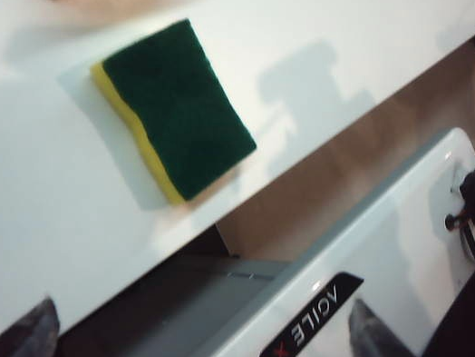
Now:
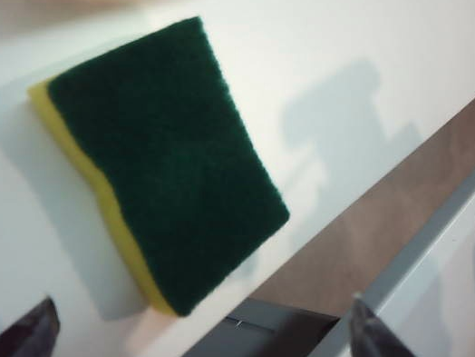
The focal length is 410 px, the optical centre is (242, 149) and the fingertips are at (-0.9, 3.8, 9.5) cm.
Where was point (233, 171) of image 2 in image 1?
[216, 116]
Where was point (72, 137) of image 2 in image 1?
[117, 93]
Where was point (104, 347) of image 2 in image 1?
[142, 226]
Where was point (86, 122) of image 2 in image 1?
[124, 83]
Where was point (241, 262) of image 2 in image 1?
[225, 172]
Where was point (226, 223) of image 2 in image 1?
[213, 148]
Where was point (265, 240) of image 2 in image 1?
[240, 160]
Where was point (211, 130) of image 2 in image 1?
[200, 90]
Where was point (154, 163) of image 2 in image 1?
[166, 110]
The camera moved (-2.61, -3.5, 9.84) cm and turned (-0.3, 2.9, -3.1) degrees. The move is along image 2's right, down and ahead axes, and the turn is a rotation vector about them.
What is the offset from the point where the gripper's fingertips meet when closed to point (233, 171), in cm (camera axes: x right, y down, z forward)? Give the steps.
Same point in image 1: (216, 116)
Lens distortion: small
Corrected for the turn = (216, 116) rotated by (0.3, -2.9, 3.1) degrees = (197, 112)
Parallax in y = 112 - 171 = -59 px
Pixels from centre = 112 - 149 = -37 px
Depth = (focal length * move down - pixels from centre * move ahead) / parallax = (410 * (-3.5) - (-37) * 9.84) / (-59) = (-1435 - (-364.08)) / (-59) = -1070.92 / (-59) = 18.2 cm
Right of the camera = (x - centre x) * depth / focal length = (233 - 242) * 18.2 / 410 = -0.4 cm
Down from the camera = (y - centre y) * depth / focal length = (171 - 149) * 18.2 / 410 = 1.0 cm
Offset = (right, down, depth) - fingertips = (-0.4, 1.0, 18.2) - (-0.9, 3.8, 9.5) = (0.5, -2.8, 8.7) cm
Between the fingers? no
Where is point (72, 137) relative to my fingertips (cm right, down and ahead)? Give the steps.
Same point in image 1: (117, 93)
Lens distortion: small
Corrected for the turn = (117, 93) rotated by (0.3, -2.9, 3.1) degrees = (97, 82)
Parallax in y = 82 - 137 = -55 px
Pixels from centre = 82 - 149 = -67 px
Depth = (focal length * move down - pixels from centre * move ahead) / parallax = (410 * (-3.5) - (-67) * 9.84) / (-55) = (-1435 - (-659.28)) / (-55) = -775.72 / (-55) = 14.1 cm
Right of the camera = (x - centre x) * depth / focal length = (72 - 242) * 14.1 / 410 = -5.8 cm
Down from the camera = (y - centre y) * depth / focal length = (137 - 149) * 14.1 / 410 = -0.4 cm
Offset = (right, down, depth) - fingertips = (-5.8, -0.4, 14.1) - (-0.9, 3.8, 9.5) = (-4.9, -4.2, 4.6) cm
Between the fingers? no
